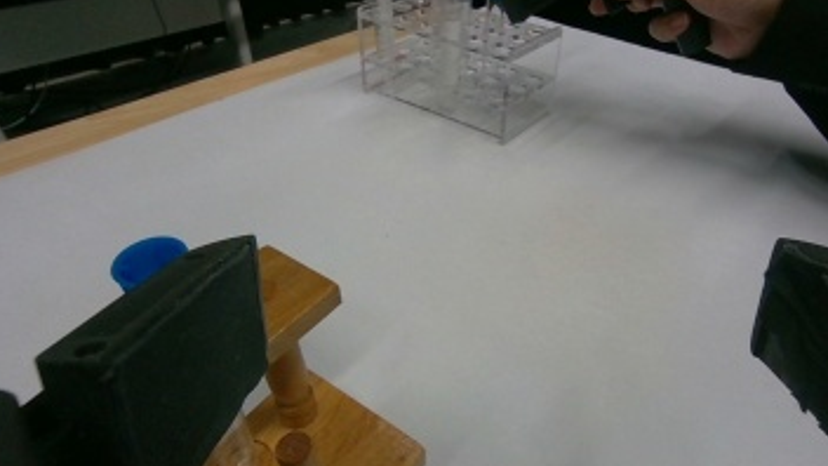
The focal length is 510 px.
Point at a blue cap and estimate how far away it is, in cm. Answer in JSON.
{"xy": [144, 257], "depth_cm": 11.6}
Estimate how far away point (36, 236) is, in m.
0.306
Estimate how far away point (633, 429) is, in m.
0.222
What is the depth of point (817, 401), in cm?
7.3
